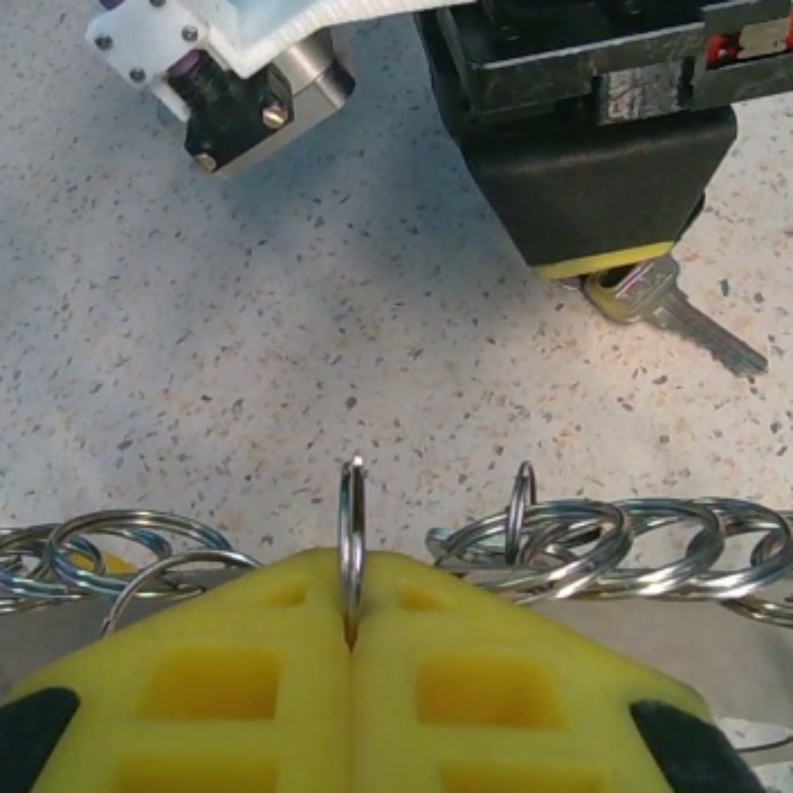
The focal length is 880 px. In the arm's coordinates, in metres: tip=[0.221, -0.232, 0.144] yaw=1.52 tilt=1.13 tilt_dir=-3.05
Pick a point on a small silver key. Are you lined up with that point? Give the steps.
Small silver key: at (648, 295)
Spot straight below the gripper: (527, 770)
Gap right in the image ≈ 0.046 m
Gap up in the image ≈ 0.112 m
Image right, in the arm's axes = (cos(yaw), sin(yaw)) = (cos(1.52), sin(1.52)) = (0.051, 0.999)
Image up, in the arm's axes = (-sin(yaw), cos(yaw)) = (-0.999, 0.051)
Move = gap right * image right + gap up * image up = 0.046 * (0.051, 0.999) + 0.112 * (-0.999, 0.051) = (-0.110, 0.052) m
Target = tip + move = (0.221, -0.232) + (-0.110, 0.052) = (0.111, -0.180) m
Length of the move = sqrt((-0.110)^2 + 0.052^2) = 0.122 m
Lined up (within 0.02 m)? 0.122 >= 0.02, so no
